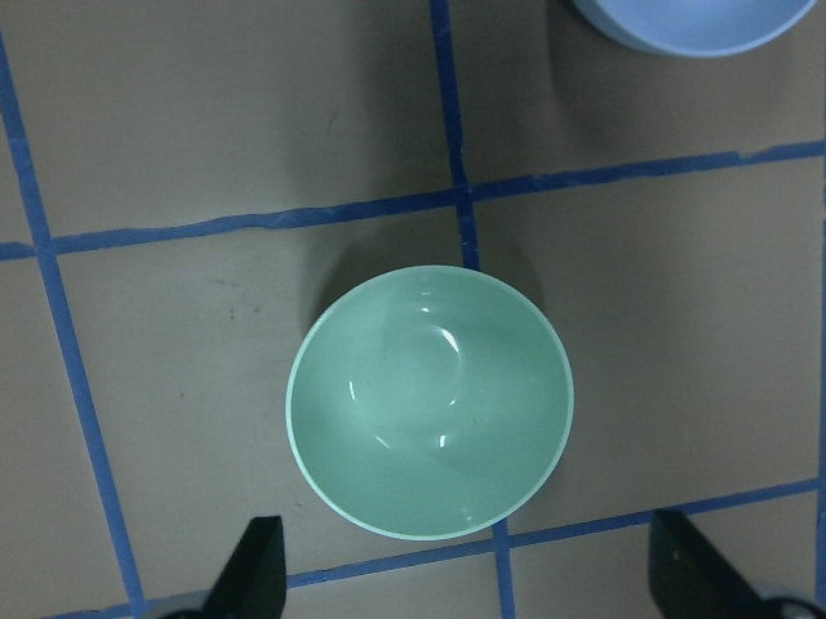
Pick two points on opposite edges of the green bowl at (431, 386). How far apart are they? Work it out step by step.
Real size: about 14.7 cm
Edges: (287, 402), (572, 402)
Apparent size = 572 - 287 = 285 px
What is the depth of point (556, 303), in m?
0.378
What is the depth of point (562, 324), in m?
0.382
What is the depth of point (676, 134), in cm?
36.4
